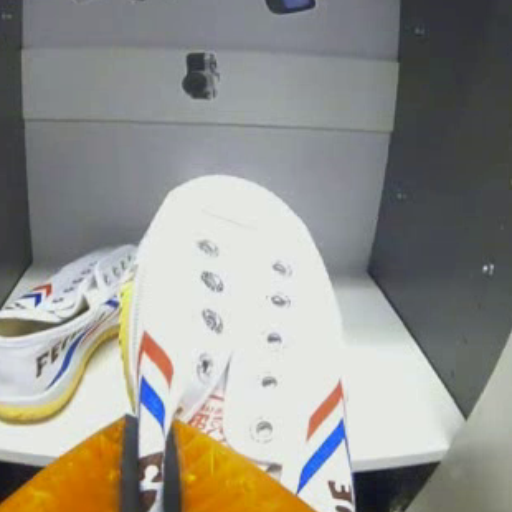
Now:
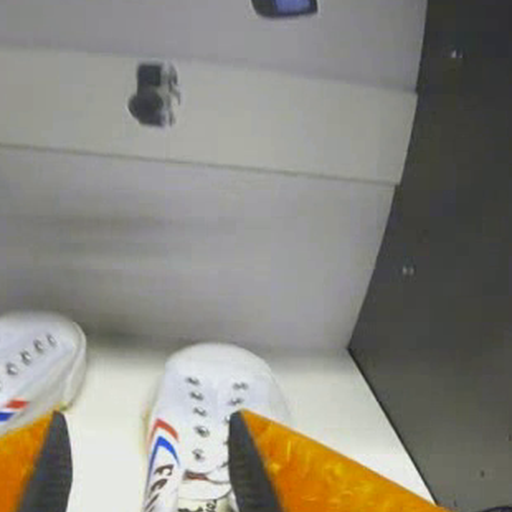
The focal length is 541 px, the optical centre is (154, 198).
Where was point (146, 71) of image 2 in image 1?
[193, 59]
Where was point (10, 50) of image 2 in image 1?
[90, 49]
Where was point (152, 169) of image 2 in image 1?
[204, 131]
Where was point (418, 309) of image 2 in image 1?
[412, 224]
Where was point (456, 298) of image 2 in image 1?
[435, 209]
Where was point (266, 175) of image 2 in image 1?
[289, 131]
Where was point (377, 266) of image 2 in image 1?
[383, 199]
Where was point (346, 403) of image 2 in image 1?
[367, 306]
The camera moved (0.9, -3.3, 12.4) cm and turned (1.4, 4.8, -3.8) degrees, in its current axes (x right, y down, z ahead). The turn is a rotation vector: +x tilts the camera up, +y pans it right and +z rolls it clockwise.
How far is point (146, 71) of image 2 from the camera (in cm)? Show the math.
In image 1: (193, 59)
Lens distortion: too large to triangulate
Depth ≈ 34.7 cm
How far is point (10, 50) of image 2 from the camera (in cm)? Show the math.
In image 1: (90, 49)
Lens distortion: too large to triangulate
Depth ≈ 34.2 cm
